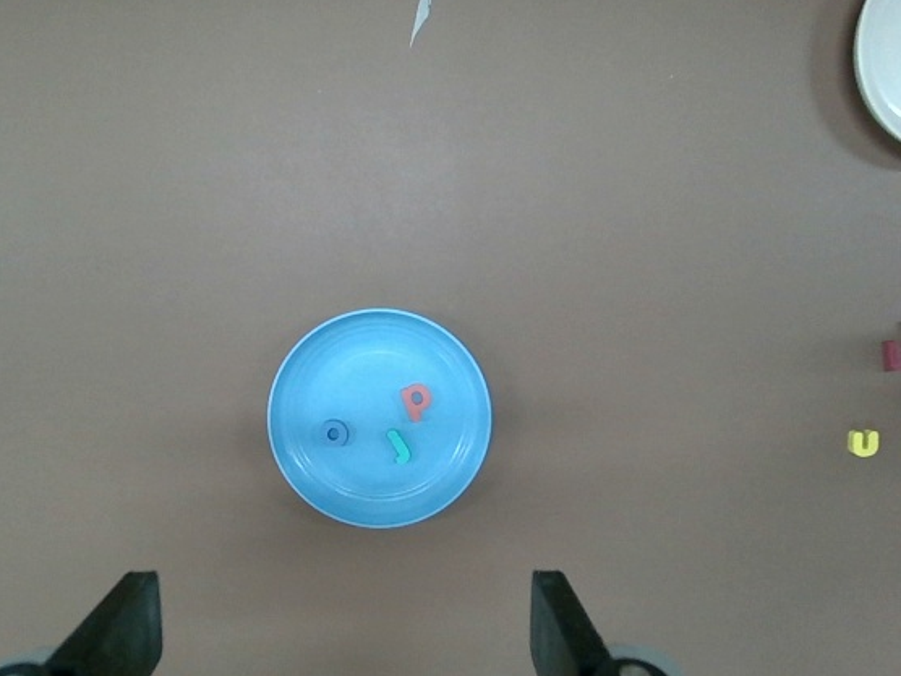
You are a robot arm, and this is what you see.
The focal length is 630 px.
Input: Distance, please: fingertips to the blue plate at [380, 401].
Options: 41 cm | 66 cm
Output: 41 cm
